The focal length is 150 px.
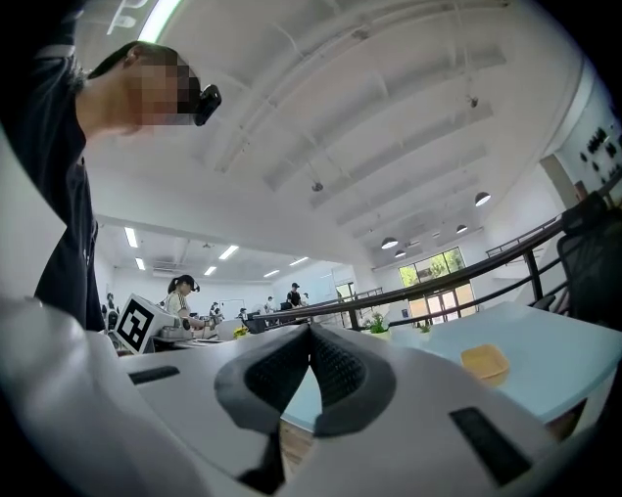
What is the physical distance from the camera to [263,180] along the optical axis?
2978 millimetres

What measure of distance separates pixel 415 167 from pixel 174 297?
18.226ft

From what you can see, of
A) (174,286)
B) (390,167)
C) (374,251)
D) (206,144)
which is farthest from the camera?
(374,251)

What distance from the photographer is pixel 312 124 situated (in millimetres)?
2078

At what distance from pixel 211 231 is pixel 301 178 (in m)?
2.259

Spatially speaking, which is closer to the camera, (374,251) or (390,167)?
(390,167)

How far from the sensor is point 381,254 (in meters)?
7.085

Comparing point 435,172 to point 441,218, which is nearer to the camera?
point 435,172

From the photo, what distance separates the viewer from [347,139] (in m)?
2.516

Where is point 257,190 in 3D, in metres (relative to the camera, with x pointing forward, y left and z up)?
(2.820, 1.100, 1.201)

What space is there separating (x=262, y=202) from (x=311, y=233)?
60.52 inches

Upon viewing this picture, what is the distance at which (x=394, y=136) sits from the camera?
2508 millimetres

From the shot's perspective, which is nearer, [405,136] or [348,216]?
[405,136]

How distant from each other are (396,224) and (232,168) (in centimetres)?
596.6

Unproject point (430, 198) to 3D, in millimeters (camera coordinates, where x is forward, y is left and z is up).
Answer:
(4337, -4284, 1833)

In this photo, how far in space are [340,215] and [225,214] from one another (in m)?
3.768

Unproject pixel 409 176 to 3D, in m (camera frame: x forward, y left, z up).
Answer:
(3.609, -2.873, 2.107)

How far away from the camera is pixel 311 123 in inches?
80.98

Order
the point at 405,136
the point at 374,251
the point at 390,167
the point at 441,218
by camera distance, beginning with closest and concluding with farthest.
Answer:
the point at 405,136, the point at 390,167, the point at 441,218, the point at 374,251

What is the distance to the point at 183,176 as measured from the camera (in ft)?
5.532

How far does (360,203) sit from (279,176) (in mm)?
2753

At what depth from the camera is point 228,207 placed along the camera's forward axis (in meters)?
2.226

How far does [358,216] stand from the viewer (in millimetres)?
4845
